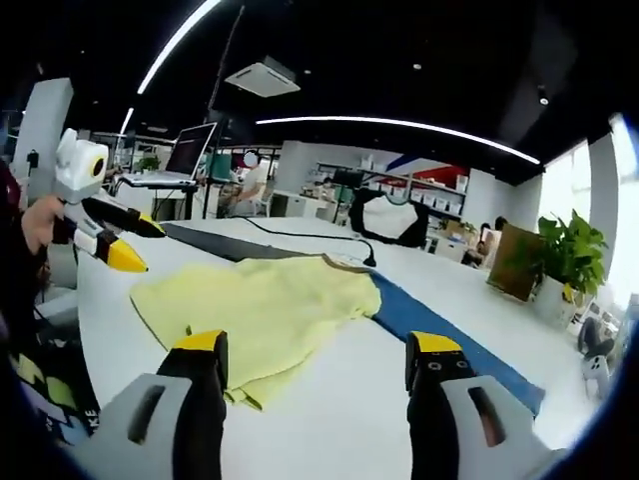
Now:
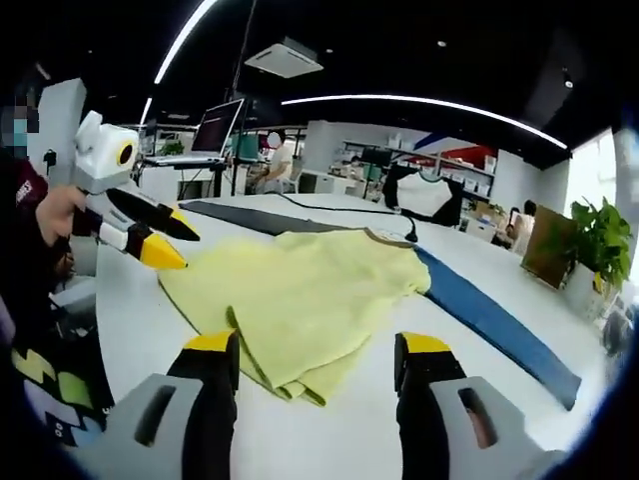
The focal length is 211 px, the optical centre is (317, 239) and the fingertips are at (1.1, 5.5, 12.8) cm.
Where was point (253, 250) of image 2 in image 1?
[214, 274]
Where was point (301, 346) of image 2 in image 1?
[247, 360]
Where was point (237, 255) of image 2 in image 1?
[199, 280]
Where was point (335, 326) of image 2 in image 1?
[279, 344]
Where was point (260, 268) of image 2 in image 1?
[219, 292]
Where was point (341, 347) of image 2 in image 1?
[283, 363]
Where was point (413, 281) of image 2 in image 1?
[361, 306]
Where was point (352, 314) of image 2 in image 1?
[296, 335]
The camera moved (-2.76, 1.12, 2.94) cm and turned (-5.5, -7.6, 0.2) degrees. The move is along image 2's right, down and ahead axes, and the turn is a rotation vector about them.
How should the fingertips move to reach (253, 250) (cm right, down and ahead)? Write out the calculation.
Match in image 1: (214, 274)
Lens distortion: small
Corrected for the turn = (214, 274) rotated by (5.5, 7.6, -0.2) degrees = (248, 252)
Shift in x = 248 - 253 = -5 px, too small to triangulate
Estimated depth ≈ 27.8 cm
Right of the camera ≈ -8.7 cm
Down from the camera ≈ 1.5 cm
Offset = (right, down, depth) - fingertips = (-8.7, 1.5, 27.8) - (1.1, 5.5, 12.8) = (-9.8, -4.0, 15.0) cm
Is that point where the fingertips would close? no
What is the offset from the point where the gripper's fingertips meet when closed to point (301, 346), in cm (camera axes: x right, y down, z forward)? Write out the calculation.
Match in image 1: (247, 360)
Lens distortion: too large to triangulate
Estimated depth ≈ 14.5 cm
Right of the camera ≈ -1.2 cm
Down from the camera ≈ 8.2 cm
Offset = (right, down, depth) - fingertips = (-1.2, 8.2, 14.5) - (1.1, 5.5, 12.8) = (-2.3, 2.7, 1.7) cm
Is that point where the fingertips would close? no
